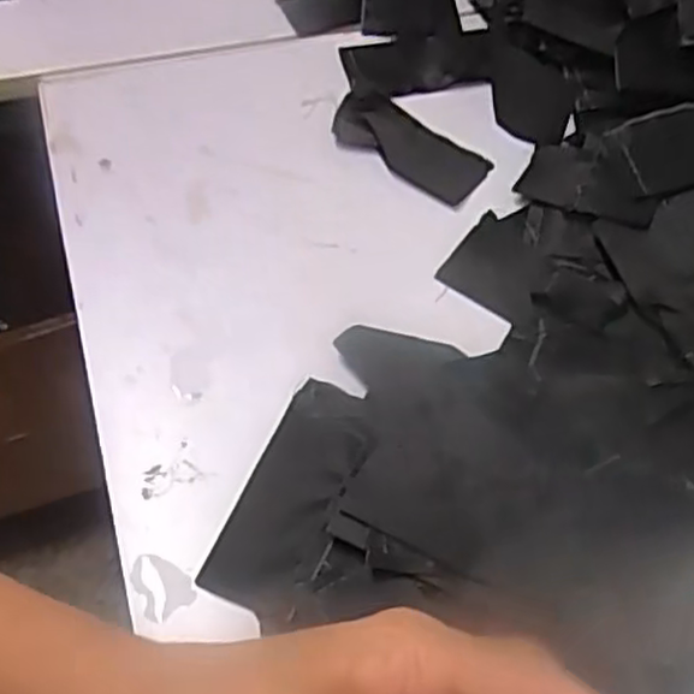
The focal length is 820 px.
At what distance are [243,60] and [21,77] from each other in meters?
0.167

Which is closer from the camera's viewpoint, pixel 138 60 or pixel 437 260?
pixel 437 260

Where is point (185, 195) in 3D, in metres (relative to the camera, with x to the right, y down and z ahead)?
(-0.108, -0.098, 0.581)

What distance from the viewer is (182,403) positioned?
18.60 inches

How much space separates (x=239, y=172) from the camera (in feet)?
1.968

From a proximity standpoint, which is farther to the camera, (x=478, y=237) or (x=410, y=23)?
(x=410, y=23)

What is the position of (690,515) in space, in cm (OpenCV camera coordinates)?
(18.3, 9.1, 41.9)

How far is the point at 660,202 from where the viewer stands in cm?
52.1

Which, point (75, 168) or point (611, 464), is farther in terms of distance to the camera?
point (75, 168)

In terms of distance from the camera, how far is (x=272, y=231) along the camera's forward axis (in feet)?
1.823

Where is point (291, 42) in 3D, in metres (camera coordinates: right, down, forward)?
(-0.042, -0.232, 0.689)

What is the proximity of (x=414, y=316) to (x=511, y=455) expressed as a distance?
0.115 metres

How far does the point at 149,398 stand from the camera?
474 millimetres

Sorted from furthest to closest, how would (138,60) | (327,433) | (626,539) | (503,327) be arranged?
(138,60)
(503,327)
(327,433)
(626,539)

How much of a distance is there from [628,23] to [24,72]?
17.56 inches

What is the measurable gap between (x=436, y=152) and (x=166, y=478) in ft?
1.022

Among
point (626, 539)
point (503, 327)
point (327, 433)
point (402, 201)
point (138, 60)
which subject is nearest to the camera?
point (626, 539)

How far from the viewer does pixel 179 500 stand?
0.436 m

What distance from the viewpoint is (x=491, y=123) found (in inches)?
24.85

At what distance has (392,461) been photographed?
426 millimetres

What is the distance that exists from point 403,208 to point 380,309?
101 millimetres

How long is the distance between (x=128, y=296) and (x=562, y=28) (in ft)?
1.210

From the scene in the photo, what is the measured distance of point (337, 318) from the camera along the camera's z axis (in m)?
0.504
